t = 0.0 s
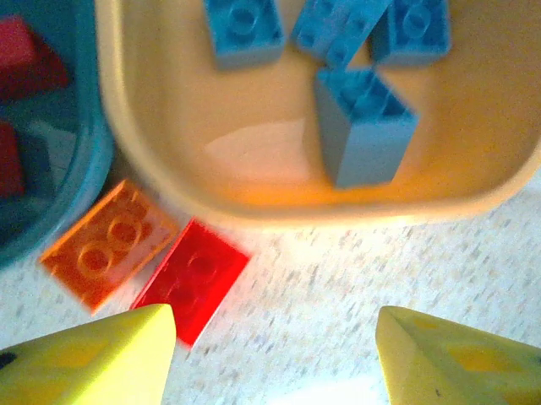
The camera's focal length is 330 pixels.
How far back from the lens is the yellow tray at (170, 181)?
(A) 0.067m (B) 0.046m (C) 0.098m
C
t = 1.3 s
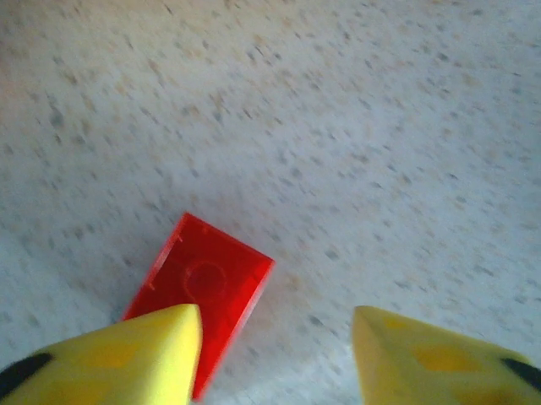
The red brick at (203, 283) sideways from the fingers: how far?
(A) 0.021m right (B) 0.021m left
B
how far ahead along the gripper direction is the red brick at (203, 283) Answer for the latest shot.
0.006m
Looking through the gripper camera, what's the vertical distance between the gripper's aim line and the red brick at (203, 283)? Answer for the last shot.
0.009m up
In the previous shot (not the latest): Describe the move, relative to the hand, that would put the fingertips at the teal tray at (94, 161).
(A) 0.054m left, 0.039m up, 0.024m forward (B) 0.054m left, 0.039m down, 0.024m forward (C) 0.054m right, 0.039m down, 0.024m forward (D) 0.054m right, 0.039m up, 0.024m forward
A
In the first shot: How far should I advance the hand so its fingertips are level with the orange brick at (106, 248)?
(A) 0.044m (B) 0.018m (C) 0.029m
A
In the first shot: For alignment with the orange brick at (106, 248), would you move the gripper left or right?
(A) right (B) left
B
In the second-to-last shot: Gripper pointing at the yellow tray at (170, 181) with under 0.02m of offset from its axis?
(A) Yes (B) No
B
